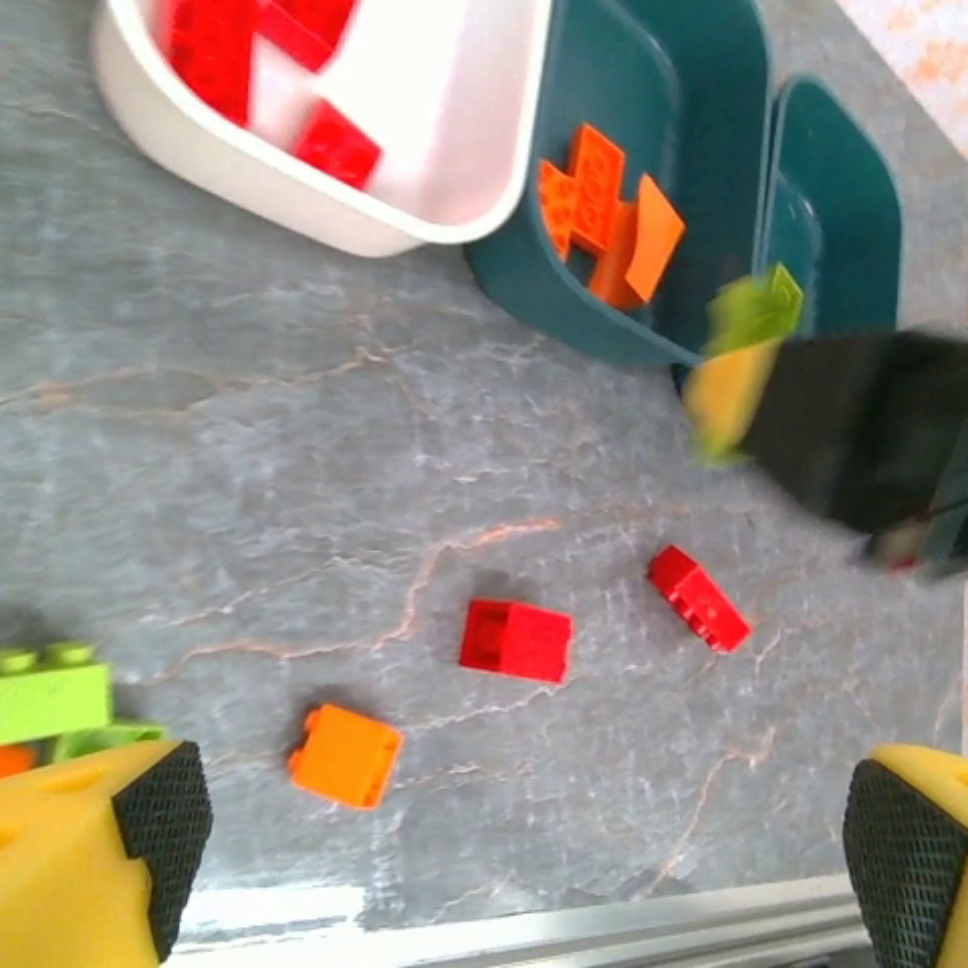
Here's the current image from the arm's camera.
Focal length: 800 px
Is it more than 60 cm in a straight line from the gripper's fingertips to the white tub at (434, 75)? True or false? False.
Relative to the white tub at (434, 75), is the red lego at (680, 579) on the left or the right in the image? right
Which way in the image, up or down, should the robot move the white tub at (434, 75) to put it at the red lego at (680, 579)? down
